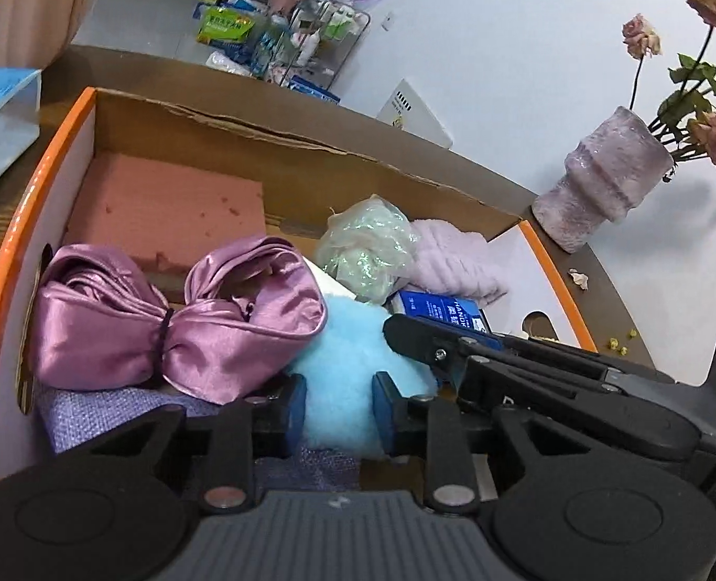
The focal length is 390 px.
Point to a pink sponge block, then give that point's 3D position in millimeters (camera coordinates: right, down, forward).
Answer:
(170, 210), at (-90, -39, 170)

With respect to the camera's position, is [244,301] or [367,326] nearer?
[244,301]

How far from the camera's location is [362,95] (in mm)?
1525

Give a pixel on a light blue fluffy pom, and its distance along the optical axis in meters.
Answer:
(343, 356), 0.165 meters

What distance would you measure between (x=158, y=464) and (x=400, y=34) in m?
1.681

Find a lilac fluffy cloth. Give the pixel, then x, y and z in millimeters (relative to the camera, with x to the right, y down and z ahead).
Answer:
(452, 257), at (65, -22, 263)

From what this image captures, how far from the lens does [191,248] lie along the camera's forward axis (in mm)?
166

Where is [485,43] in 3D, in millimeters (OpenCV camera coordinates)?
(400, -757, 981)

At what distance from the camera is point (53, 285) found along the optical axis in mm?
101

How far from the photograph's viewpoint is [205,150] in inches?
7.40

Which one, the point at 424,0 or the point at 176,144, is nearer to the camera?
the point at 176,144

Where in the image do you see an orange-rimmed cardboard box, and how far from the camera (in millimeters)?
(8, 276), 79 millimeters

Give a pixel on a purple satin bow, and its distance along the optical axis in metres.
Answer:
[175, 331], 0.130 metres

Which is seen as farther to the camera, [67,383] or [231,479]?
[67,383]

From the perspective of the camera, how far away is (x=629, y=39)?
1.185 feet

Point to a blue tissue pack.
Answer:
(443,309)

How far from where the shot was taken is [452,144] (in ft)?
3.542

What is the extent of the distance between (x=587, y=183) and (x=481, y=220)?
1.047 ft

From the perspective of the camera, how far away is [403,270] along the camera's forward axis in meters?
0.222

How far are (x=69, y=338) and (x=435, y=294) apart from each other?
207 millimetres

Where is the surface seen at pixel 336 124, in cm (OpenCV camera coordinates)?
(-2.2, -17.7, 39.0)

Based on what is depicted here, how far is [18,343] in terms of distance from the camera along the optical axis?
87 millimetres

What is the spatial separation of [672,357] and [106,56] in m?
0.928
